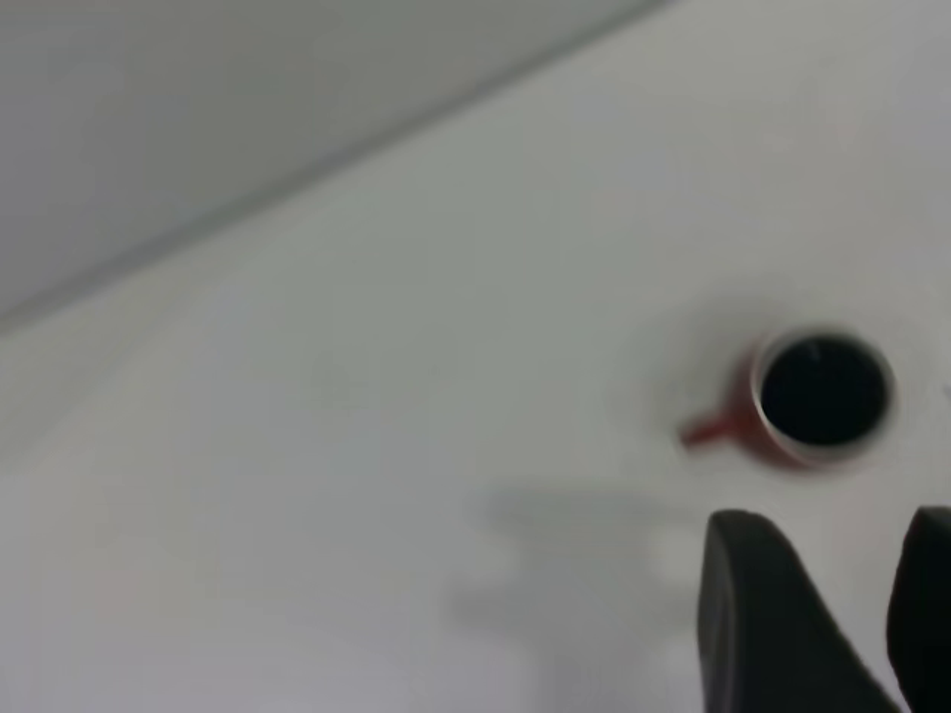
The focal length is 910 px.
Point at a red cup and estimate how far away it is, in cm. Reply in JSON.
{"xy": [740, 422], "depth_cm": 58.8}
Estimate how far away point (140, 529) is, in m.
0.674
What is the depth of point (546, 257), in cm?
66.4
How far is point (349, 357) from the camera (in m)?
0.675
